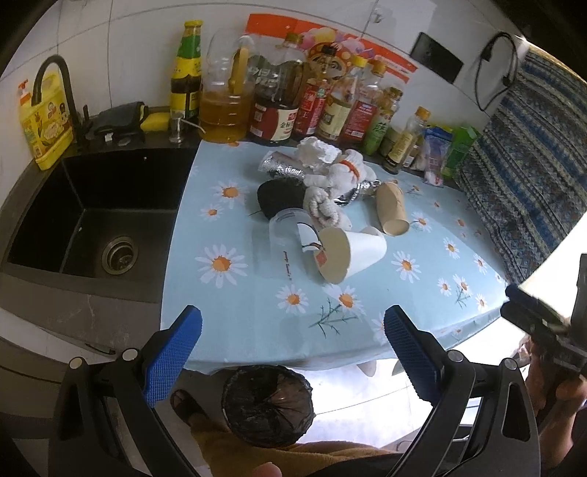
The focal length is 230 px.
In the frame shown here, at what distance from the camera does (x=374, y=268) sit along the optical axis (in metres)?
0.346

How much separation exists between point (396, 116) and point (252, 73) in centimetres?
39.9

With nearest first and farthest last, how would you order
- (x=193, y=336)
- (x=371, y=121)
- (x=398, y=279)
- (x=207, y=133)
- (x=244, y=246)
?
(x=193, y=336) → (x=244, y=246) → (x=398, y=279) → (x=207, y=133) → (x=371, y=121)

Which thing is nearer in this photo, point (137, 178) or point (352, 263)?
point (352, 263)

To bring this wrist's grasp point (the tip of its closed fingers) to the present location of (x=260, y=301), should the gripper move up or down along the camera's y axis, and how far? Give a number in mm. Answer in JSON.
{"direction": "down", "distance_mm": 34}

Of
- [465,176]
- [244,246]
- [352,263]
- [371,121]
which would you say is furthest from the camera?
[465,176]

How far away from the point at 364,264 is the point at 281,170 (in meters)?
0.197

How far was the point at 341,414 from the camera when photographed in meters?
0.920

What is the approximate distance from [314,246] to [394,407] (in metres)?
1.314

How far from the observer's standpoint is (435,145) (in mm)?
538

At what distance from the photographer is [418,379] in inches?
2.66

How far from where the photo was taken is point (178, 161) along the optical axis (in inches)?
16.56

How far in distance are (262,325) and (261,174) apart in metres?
0.272

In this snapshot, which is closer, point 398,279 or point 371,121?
point 398,279

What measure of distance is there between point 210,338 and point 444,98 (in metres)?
0.792

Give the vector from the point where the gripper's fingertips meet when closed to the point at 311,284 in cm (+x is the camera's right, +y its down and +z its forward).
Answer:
(2.3, 1.7, 17.3)

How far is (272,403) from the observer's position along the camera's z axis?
580 mm

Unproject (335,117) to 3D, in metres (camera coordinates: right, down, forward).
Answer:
(0.090, -0.283, 0.441)

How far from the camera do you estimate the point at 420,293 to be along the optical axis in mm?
342

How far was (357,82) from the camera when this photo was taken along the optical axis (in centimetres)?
38.4

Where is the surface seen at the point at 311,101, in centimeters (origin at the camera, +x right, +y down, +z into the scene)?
(3.7, -31.3, 42.1)

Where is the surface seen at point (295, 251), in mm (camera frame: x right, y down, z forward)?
(1, 8, 327)

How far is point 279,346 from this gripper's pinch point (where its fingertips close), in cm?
14.3

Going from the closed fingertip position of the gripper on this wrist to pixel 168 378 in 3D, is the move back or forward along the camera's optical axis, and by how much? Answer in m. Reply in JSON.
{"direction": "back", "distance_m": 0.063}

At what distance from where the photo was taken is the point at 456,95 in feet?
1.430

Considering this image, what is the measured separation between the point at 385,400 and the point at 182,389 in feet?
3.517

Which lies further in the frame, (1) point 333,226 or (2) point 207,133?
(2) point 207,133
